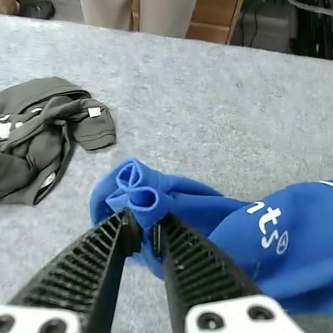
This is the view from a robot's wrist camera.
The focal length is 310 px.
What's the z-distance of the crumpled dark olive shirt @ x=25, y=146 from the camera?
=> about 35.2 centimeters
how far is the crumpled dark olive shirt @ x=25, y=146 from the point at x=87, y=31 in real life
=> about 23.6 centimeters
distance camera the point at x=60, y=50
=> about 47.4 centimeters
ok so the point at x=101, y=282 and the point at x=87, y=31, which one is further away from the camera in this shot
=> the point at x=87, y=31
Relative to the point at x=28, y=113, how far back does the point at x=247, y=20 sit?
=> about 95.0 centimeters
